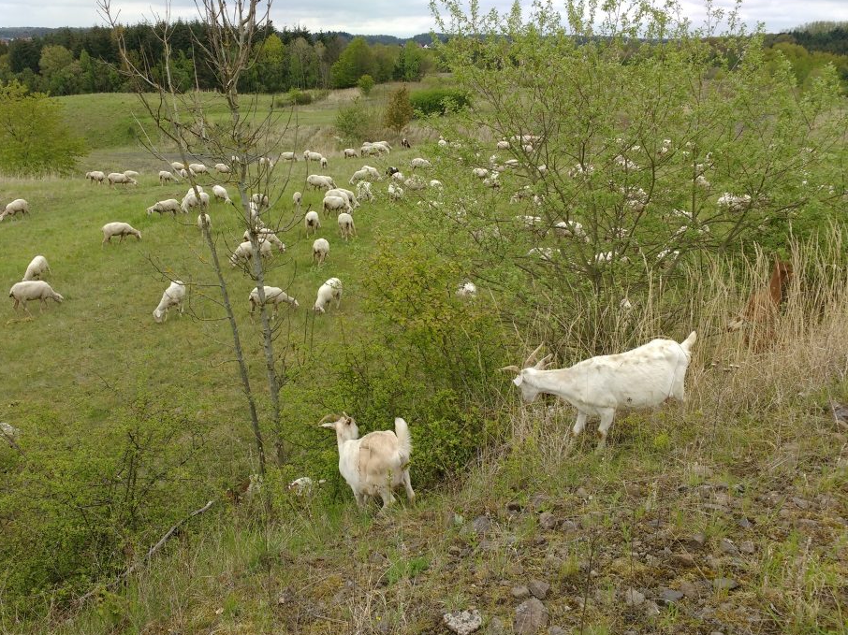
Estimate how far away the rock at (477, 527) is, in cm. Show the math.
Endpoints: (460, 530), (490, 530)
Real size ≈ 23.3 cm
Size in pixels = 490 − 460 = 30 px
Focal length ≈ 620 px
Depth = focal length × real size / size in pixels = 620 × 23.3 / 30 = 481.5 cm
